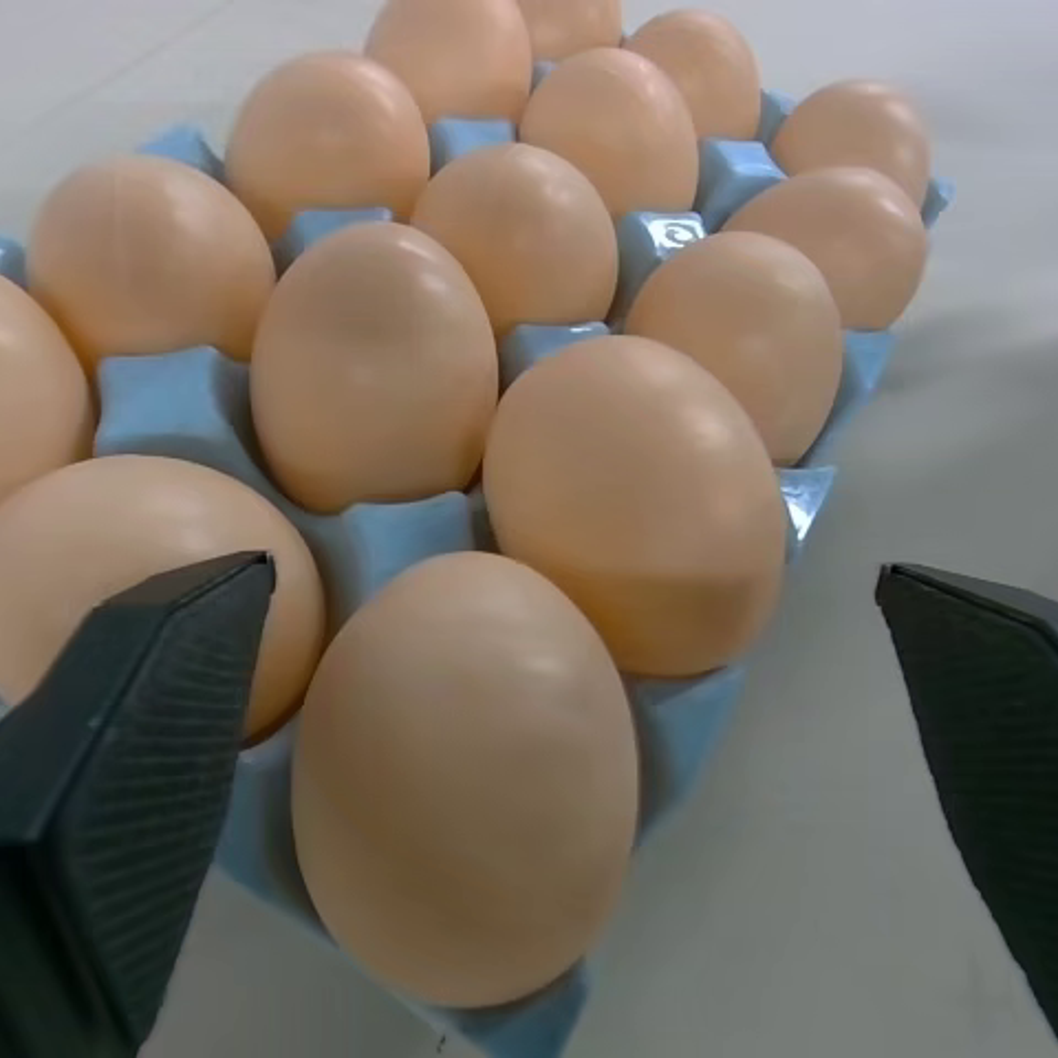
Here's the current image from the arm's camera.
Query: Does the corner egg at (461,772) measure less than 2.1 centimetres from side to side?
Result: no
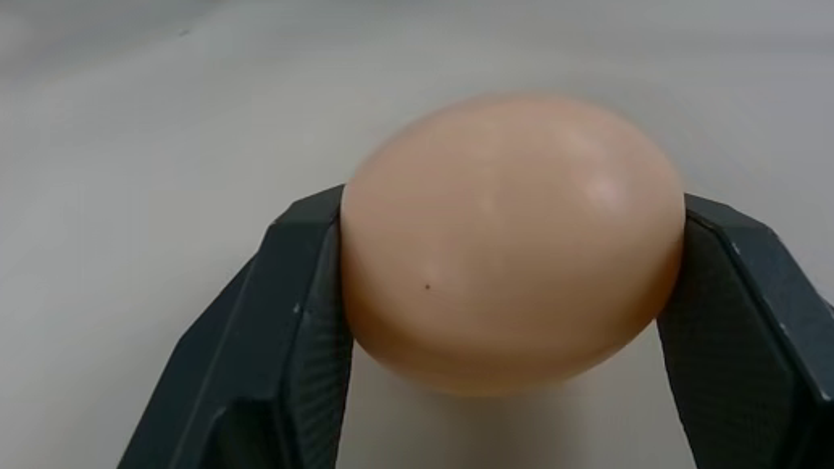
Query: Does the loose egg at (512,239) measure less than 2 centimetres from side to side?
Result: no
